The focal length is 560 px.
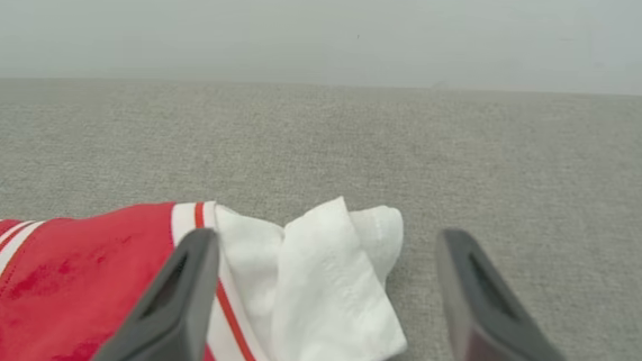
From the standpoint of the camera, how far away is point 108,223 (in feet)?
0.742

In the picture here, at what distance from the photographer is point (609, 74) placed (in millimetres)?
569

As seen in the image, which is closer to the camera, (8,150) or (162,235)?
(162,235)

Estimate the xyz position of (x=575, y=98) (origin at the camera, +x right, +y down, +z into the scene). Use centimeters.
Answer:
(19.2, -6.2, 41.8)

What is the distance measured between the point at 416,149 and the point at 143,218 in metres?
0.189

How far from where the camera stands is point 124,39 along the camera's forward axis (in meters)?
0.613

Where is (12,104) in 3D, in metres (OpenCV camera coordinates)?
(-0.240, -0.060, 0.429)

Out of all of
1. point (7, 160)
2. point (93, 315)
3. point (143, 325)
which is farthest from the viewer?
point (7, 160)

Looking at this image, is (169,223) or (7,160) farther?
(7,160)

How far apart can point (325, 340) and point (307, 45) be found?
0.434 meters

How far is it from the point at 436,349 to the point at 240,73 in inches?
17.87

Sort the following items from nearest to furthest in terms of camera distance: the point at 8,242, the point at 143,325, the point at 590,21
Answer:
the point at 143,325 → the point at 8,242 → the point at 590,21

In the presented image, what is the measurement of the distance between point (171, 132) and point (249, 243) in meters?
0.188

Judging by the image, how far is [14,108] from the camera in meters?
0.421

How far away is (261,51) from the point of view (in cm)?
60.0

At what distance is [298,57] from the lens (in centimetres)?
60.0

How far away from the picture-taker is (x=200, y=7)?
0.579 metres

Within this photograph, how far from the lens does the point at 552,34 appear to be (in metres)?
0.551

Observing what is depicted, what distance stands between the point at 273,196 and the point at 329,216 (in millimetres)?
103

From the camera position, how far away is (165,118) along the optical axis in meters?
0.393

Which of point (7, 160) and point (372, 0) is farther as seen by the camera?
point (372, 0)

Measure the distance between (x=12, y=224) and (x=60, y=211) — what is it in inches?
2.00

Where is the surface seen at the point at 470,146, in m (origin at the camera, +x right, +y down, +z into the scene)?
(0.095, -0.021, 0.351)
